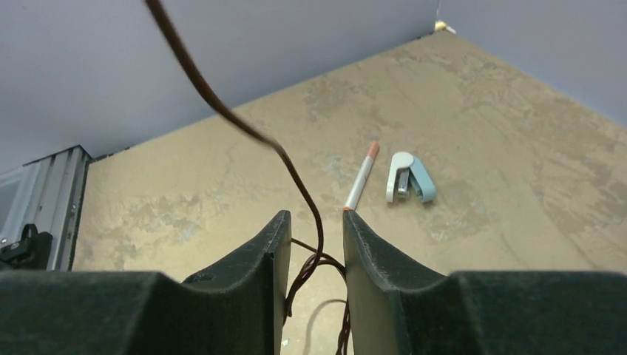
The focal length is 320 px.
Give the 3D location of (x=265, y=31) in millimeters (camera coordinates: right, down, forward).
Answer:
(-94, -262, 554)

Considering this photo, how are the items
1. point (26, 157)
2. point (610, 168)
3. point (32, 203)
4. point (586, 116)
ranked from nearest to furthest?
point (610, 168), point (586, 116), point (32, 203), point (26, 157)

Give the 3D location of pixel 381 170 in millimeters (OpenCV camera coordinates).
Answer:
(81, -16, 420)

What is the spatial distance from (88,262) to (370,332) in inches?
18.06

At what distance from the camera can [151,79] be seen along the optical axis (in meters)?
0.536

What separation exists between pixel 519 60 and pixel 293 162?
39.9cm

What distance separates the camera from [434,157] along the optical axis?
41.9 centimetres

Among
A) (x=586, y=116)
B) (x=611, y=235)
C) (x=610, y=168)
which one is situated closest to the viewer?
(x=611, y=235)

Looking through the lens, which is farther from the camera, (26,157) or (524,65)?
(26,157)

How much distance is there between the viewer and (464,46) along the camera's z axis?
578 millimetres

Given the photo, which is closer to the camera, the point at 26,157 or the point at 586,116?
the point at 586,116

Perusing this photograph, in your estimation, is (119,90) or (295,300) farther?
(119,90)

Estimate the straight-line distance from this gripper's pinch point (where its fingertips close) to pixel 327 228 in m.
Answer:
0.230

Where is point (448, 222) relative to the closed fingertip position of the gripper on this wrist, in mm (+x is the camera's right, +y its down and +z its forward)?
(144, 29, 204)

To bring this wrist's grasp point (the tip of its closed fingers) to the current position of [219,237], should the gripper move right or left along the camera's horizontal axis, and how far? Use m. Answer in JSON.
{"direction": "left", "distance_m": 0.122}

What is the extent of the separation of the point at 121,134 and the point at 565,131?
69.9 centimetres

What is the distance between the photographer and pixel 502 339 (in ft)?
0.098

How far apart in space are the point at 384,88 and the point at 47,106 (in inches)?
21.45

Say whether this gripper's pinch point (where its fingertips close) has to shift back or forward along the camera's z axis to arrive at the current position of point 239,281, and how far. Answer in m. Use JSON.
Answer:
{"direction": "back", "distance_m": 0.082}

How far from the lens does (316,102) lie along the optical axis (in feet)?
1.780

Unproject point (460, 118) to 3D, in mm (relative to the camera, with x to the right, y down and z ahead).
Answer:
(201, -92, 457)

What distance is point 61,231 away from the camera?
1.460ft

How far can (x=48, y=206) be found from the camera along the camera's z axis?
48.2 cm

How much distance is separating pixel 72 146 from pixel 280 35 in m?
0.418

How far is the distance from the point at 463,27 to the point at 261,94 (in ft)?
1.333

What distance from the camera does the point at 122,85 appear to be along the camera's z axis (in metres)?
0.525

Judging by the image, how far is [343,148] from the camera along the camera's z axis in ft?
1.505
